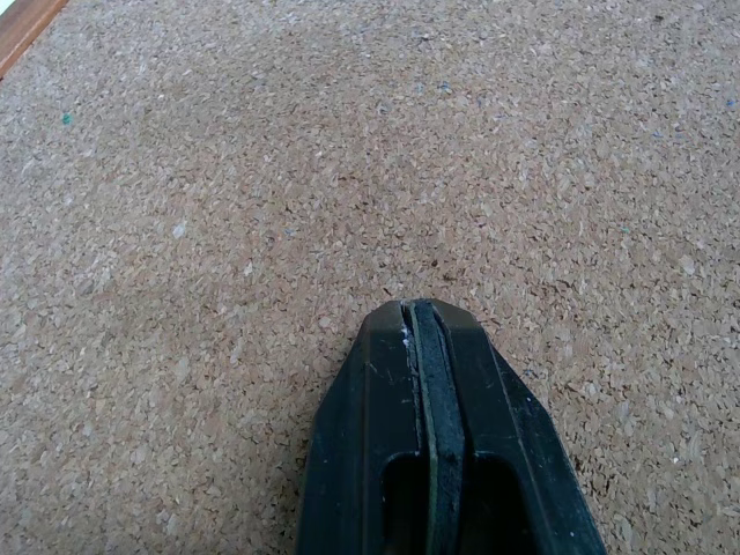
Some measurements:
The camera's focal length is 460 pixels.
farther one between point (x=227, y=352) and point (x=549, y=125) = point (x=549, y=125)
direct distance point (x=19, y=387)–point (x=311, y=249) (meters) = 0.076
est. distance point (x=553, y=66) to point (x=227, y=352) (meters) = 0.123
